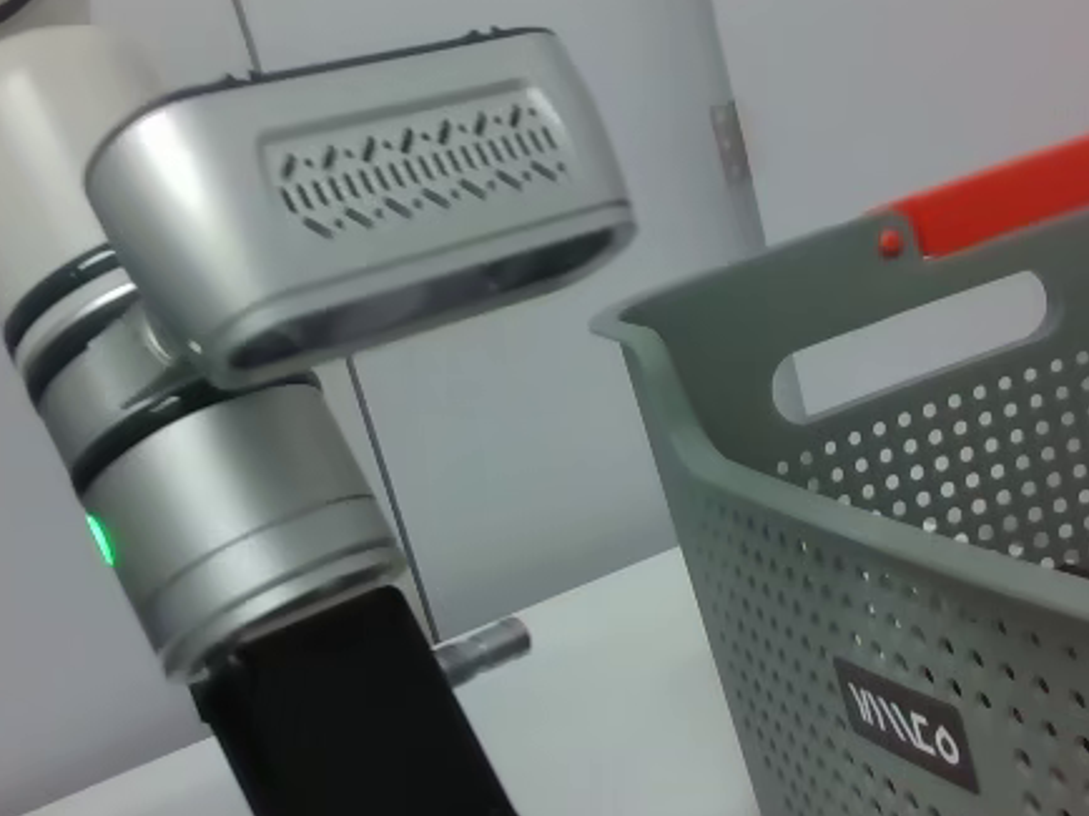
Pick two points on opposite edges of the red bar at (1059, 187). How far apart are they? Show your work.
True size ≈ 2.4 cm
Edges: (1048, 149), (1067, 211)
Size in the image = √((1067 - 1048)² + (211 - 149)²) = 65 px
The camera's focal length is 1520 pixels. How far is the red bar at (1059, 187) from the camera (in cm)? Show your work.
Depth = focal length × true size / size in the image = 1520 × 2.4 / 65 = 56.1 cm
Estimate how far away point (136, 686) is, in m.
0.868
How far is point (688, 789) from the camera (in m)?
0.608
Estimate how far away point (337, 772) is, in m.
0.322
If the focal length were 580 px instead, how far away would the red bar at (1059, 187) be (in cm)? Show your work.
Depth = focal length × true size / size in the image = 580 × 2.4 / 65 = 21.4 cm
